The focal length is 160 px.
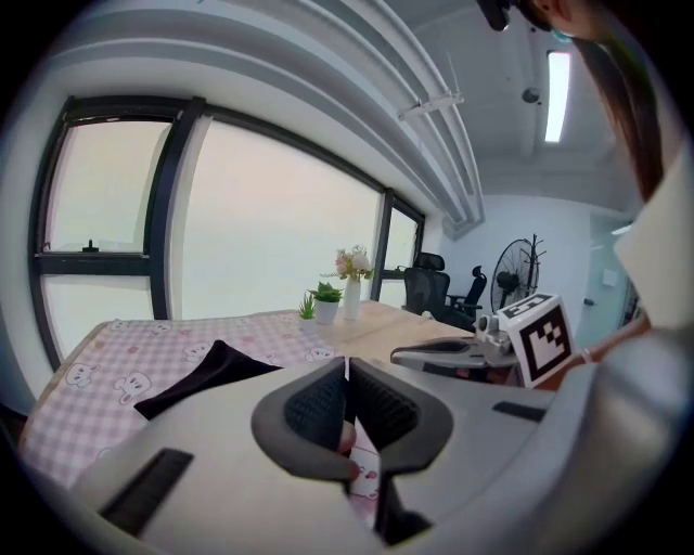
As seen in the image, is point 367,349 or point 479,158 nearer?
point 367,349

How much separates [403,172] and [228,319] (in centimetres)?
159.6

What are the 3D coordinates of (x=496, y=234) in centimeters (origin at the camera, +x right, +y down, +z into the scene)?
(254.6, -73.5, 216.8)

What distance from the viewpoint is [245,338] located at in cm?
43.4

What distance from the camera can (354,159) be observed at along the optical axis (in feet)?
3.719

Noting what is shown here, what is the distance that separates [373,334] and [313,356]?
271 millimetres

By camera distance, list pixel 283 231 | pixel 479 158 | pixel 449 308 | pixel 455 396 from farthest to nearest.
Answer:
1. pixel 479 158
2. pixel 449 308
3. pixel 283 231
4. pixel 455 396

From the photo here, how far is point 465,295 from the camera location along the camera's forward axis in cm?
245.9

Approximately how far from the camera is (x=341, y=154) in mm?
1083

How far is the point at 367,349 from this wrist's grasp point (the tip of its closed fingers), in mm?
423

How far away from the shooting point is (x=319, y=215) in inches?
46.57

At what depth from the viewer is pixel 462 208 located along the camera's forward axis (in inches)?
84.70

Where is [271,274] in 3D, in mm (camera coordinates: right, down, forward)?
(-498, -19, 1032)

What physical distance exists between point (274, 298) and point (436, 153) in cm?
174.9

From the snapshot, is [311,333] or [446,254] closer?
[311,333]

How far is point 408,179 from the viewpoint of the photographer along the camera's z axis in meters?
1.297

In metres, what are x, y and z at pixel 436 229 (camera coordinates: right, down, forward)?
(1.269, -0.686, 2.094)

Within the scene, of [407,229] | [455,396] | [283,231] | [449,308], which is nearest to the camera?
[455,396]

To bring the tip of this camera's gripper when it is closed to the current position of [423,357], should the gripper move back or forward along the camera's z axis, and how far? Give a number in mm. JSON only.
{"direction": "forward", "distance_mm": 42}

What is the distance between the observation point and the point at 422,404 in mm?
52

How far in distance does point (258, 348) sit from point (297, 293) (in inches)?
31.54

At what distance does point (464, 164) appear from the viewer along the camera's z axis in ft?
3.672

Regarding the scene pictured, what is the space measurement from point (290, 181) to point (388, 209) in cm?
102.3

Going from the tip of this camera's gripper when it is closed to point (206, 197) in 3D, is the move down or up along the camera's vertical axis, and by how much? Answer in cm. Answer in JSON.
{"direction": "up", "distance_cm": 49.3}

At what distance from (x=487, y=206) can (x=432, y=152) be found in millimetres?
2174

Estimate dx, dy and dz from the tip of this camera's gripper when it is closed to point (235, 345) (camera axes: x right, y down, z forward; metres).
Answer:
(-0.319, 0.137, 0.281)

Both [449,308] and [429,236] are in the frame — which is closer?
[449,308]
